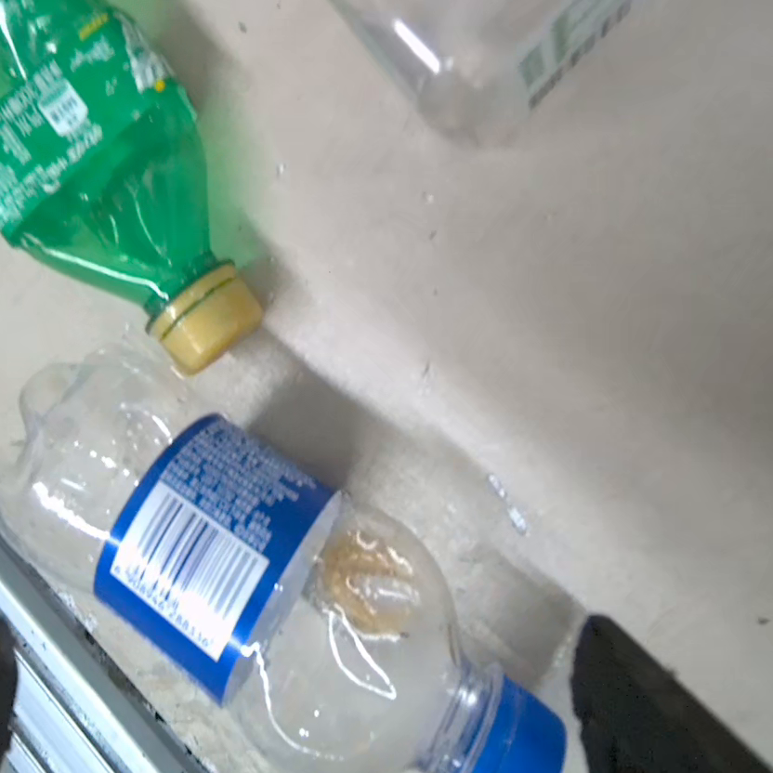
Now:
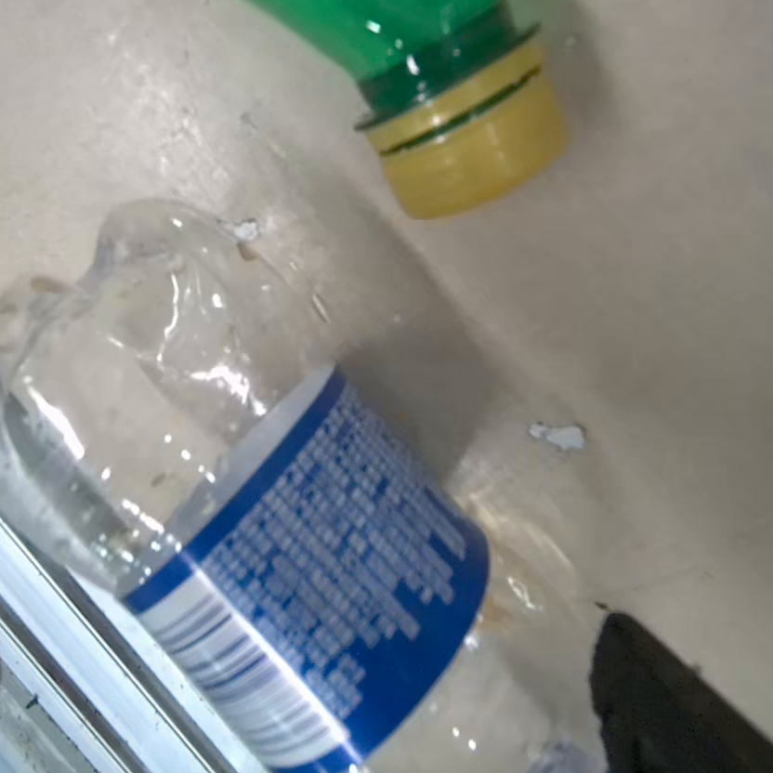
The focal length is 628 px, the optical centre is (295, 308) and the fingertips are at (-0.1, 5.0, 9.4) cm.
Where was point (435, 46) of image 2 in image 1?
[170, 280]
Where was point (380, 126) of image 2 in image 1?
[153, 326]
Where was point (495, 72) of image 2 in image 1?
[202, 283]
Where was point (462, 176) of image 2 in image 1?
[199, 341]
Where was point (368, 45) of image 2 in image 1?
[141, 288]
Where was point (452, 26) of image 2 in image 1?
[180, 268]
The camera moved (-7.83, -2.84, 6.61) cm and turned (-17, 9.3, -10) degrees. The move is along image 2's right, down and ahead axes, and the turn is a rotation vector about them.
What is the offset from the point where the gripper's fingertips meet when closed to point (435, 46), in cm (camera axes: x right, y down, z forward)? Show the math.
Same point in image 1: (170, 280)
Lens distortion: small
Without the rotation = (170, 280) rotated by (17, -9.3, 10) degrees = (72, 45)
Shift in x = 72 − 435 = -363 px
Pixels from centre = 72 − 295 = -223 px
Depth = (focal length × move right − pixels from centre × move ahead) / shift = (628 × (-7.83) − (-223) × 6.61) / (-363) = (-4917.24 − (-1474.03)) / (-363) = -3443.21 / (-363) = 9.5 cm
Right of the camera ≈ 2.1 cm
Down from the camera ≈ -3.7 cm
From the fingertips = (right, down, depth) − fingertips = (2.1, -3.7, 9.5) − (-0.1, 5.0, 9.4) = (2.2, -8.7, 0.1) cm
Is that point where the fingertips would close? no
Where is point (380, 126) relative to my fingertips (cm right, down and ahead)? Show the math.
Same point in image 1: (153, 326)
Lens distortion: small
Without the rotation = (153, 326) rotated by (17, -9.3, 10) degrees = (48, 94)
Shift in x = 48 − 380 = -332 px
Pixels from centre = 48 − 295 = -247 px
Depth = (focal length × move right − pixels from centre × move ahead) / shift = (628 × (-7.83) − (-247) × 6.61) / (-332) = (-4917.24 − (-1632.67)) / (-332) = -3284.57 / (-332) = 9.9 cm
Right of the camera ≈ 1.3 cm
Down from the camera ≈ -2.7 cm
From the fingertips = (right, down, depth) − fingertips = (1.3, -2.7, 9.9) − (-0.1, 5.0, 9.4) = (1.4, -7.7, 0.5) cm
Is that point where the fingertips would close? no
